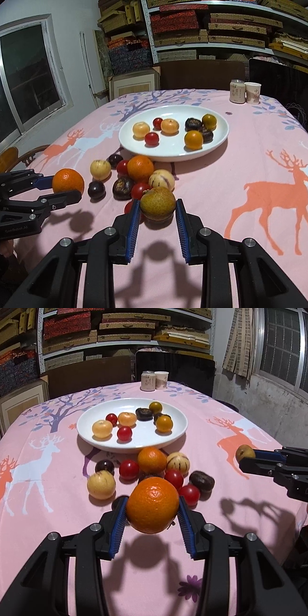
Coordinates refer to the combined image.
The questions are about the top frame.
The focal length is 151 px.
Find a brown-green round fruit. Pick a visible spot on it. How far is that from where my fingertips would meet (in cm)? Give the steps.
Where the fingertips would meet: pixel (159, 206), depth ≈ 12.9 cm
Brown-green round fruit: pixel (158, 203), depth ≈ 11.3 cm
Ahead = object depth - fingertip depth = 11.3 - 12.9 = -1.6 cm
Right of the fingertips ≈ -0.1 cm
Down from the fingertips ≈ -0.8 cm
Distance = √(ahead² + right² + down²) = √((-1.6)² + (-0.1)² + (-0.8)²) = 1.8 cm
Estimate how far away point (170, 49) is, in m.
1.17
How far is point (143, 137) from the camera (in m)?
0.36
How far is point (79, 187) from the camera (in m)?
0.17
